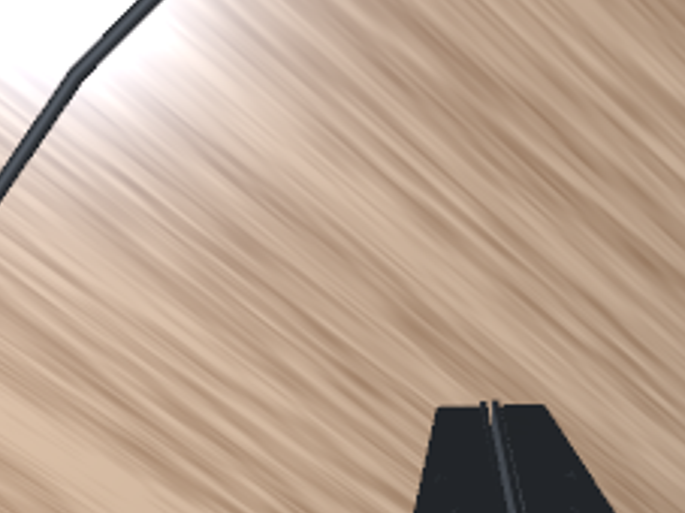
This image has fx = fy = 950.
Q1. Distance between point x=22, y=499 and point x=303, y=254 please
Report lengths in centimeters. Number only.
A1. 9.4

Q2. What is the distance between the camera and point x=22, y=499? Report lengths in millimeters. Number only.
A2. 232

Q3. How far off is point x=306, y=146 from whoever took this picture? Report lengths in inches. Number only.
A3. 7.8

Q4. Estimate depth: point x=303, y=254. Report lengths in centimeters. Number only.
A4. 20.7

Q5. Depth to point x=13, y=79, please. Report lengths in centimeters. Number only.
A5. 19.6

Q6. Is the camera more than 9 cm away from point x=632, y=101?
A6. yes

